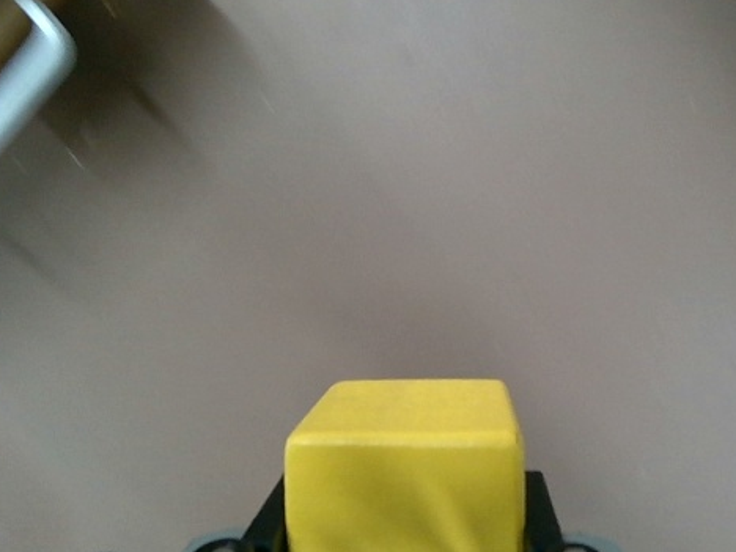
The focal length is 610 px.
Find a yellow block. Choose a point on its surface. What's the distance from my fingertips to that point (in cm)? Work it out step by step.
Where the fingertips would meet: pixel (418, 503), depth ≈ 16.4 cm
Yellow block: pixel (403, 467), depth ≈ 12.3 cm
Ahead = object depth - fingertip depth = 12.3 - 16.4 = -4.1 cm
Right of the fingertips ≈ 0.0 cm
Down from the fingertips ≈ -2.2 cm
Distance = √(ahead² + right² + down²) = √((-4.1)² + 0.0² + (-2.2)²) = 4.7 cm
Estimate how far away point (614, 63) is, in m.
0.479
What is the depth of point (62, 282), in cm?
51.4
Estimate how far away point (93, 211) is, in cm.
50.4
